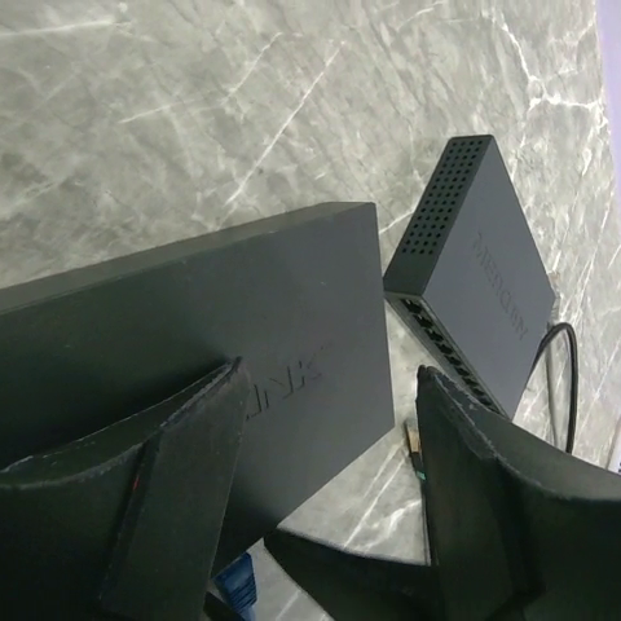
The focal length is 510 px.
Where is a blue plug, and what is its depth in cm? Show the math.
Position in the image: (236, 582)
Opposite edges: (219, 591), (255, 585)
Span in pixels = √((255 − 219)² + (591 − 585)²) = 36 px
Real span ≈ 1.3 cm
Distance = focal length × real span / span in pixels = 510 × 1.3 / 36 = 18.4 cm
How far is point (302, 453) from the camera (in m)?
0.180
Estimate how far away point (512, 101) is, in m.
0.328
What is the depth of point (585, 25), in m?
0.414
